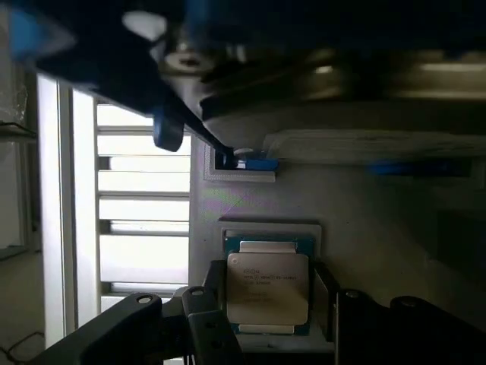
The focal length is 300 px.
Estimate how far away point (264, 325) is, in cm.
13.7
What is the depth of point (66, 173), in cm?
18.7
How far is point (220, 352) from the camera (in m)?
0.07
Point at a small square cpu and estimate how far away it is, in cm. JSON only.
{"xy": [267, 277], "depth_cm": 13.7}
